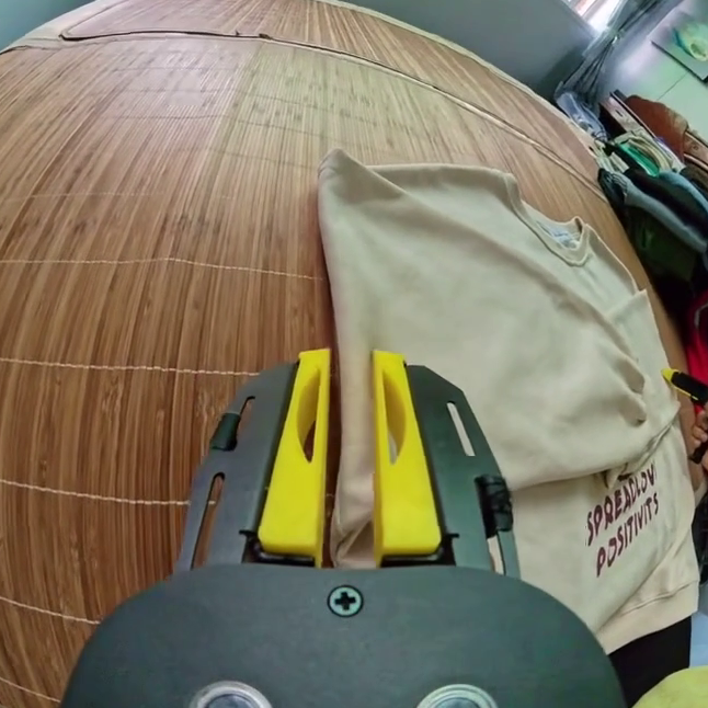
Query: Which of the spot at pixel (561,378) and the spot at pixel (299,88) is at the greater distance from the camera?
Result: spot at pixel (299,88)
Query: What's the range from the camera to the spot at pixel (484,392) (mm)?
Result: 208
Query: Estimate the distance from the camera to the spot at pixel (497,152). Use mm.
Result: 414
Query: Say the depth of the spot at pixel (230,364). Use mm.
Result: 164
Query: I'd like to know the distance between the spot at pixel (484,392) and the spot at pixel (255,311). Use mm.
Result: 163
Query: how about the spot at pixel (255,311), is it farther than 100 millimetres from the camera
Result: Yes
